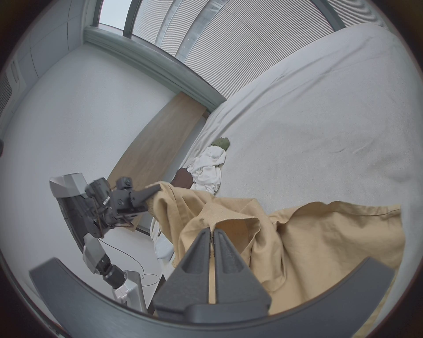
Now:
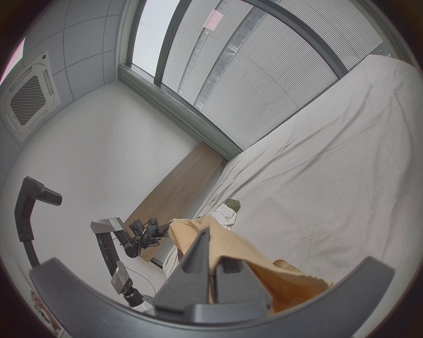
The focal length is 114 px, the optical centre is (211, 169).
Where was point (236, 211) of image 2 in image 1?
[225, 149]
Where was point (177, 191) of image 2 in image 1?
[155, 146]
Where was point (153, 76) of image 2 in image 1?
[121, 29]
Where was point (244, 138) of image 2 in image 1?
[229, 87]
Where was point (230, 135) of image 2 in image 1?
[212, 82]
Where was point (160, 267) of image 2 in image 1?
[147, 233]
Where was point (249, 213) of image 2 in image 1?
[244, 145]
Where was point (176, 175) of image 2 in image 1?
[153, 128]
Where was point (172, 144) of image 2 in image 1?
[146, 97]
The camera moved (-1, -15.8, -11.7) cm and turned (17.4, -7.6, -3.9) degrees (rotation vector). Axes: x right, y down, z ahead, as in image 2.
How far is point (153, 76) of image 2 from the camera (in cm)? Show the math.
Match in image 1: (121, 29)
Lens distortion: too large to triangulate
Estimated depth ~ 136.3 cm
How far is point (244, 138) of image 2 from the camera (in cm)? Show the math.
Match in image 1: (229, 87)
Lens distortion: too large to triangulate
Estimated depth ~ 135.1 cm
